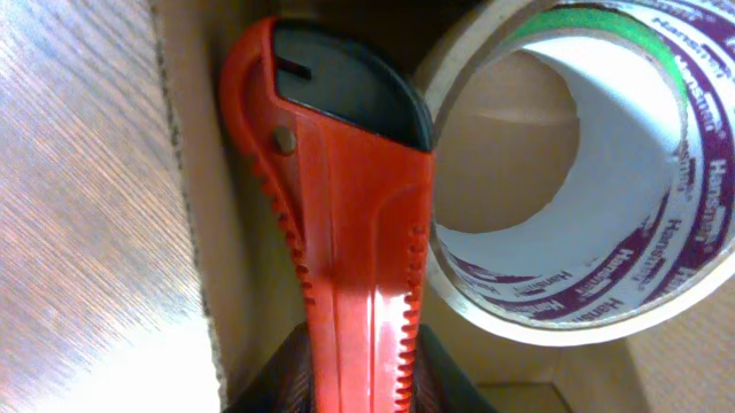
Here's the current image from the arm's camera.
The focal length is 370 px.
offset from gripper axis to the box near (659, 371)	0.160 m right; 0.094 m down
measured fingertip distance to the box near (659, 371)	0.200 m
